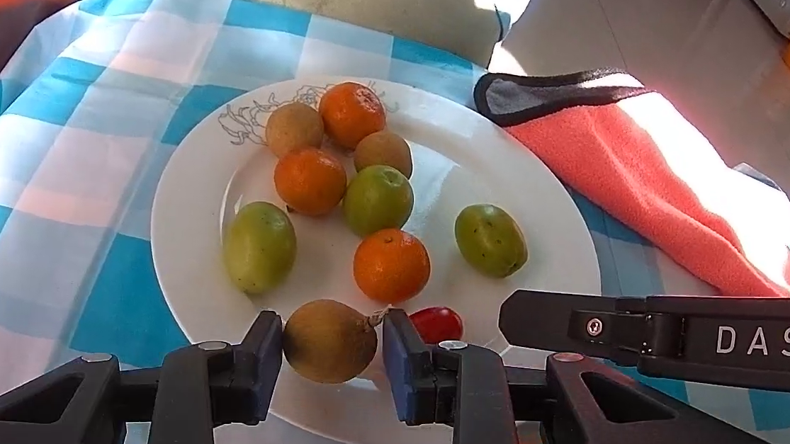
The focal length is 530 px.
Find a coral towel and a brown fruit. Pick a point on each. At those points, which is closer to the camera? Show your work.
Coral towel: pixel (654, 188), depth ≈ 27.5 cm
Brown fruit: pixel (329, 342), depth ≈ 14.0 cm
Comparison: 14.0 < 27.5
Closer to the camera: brown fruit
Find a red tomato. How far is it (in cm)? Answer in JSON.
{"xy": [438, 324], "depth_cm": 19.1}
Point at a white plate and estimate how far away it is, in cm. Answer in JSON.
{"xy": [512, 160], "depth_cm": 27.5}
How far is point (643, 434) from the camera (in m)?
0.062
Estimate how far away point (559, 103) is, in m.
0.281
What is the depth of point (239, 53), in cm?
31.2
